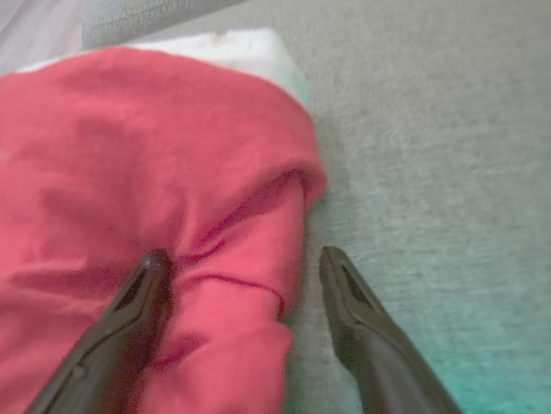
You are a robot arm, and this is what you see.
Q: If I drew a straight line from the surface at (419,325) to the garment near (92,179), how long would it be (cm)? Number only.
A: 9.0
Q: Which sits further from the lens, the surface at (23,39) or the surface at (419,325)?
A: surface at (23,39)
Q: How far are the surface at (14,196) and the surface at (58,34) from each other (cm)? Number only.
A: 155.8
